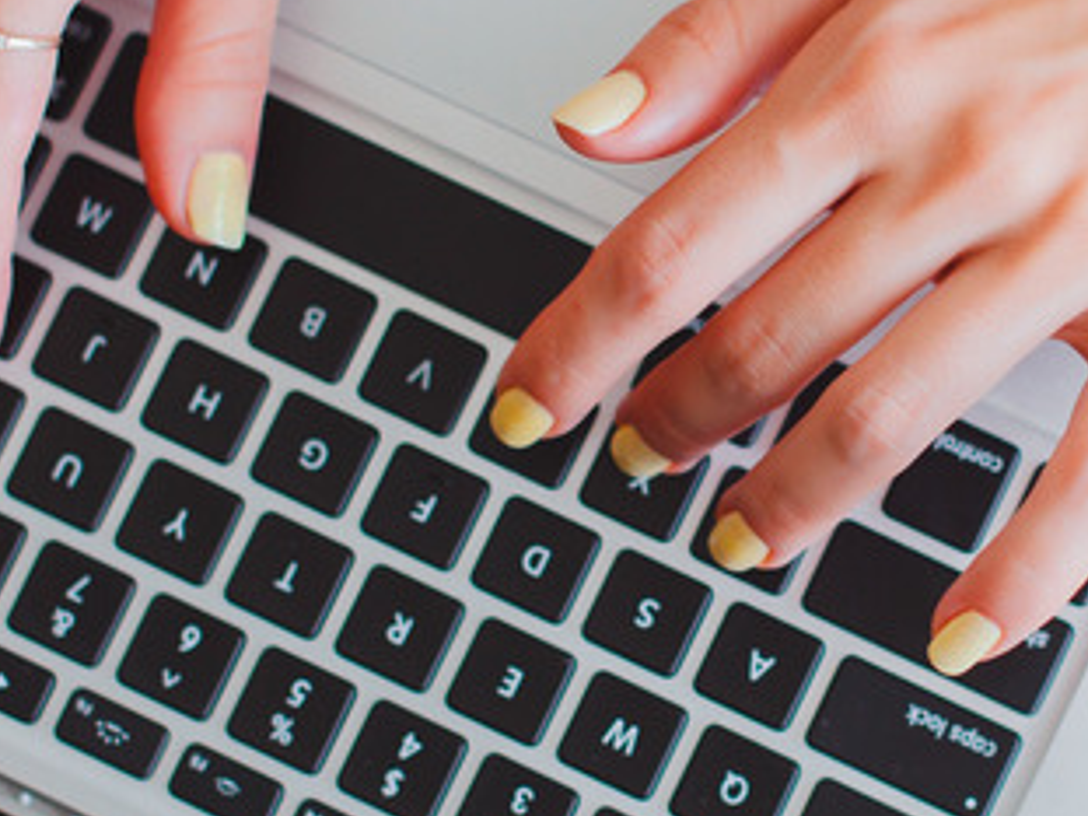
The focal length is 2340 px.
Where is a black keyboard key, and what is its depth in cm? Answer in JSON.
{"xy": [907, 607], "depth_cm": 35.6}
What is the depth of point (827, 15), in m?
0.37
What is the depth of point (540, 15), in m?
0.37
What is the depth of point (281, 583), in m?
0.36
